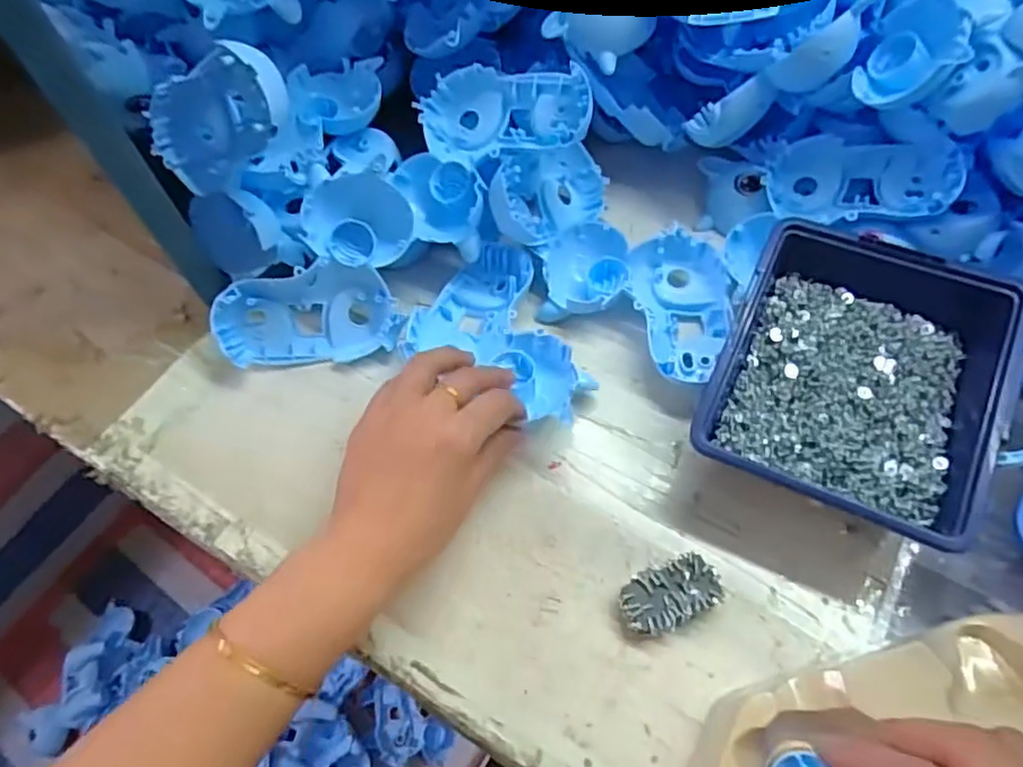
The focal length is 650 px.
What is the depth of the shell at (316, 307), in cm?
44.4
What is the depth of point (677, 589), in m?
0.34
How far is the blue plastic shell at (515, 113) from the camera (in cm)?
44.9
